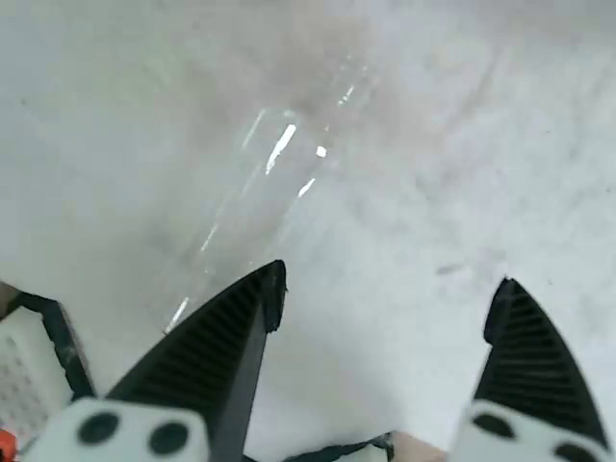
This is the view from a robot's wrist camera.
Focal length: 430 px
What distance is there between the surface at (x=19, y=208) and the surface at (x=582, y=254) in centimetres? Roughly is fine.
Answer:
22 centimetres.
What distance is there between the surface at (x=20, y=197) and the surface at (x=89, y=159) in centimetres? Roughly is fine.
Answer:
3 centimetres.
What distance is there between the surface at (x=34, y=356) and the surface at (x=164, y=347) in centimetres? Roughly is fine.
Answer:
13 centimetres.
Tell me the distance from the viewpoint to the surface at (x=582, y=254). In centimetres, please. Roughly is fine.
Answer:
17 centimetres.
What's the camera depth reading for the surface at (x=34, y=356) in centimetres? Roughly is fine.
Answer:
18 centimetres.
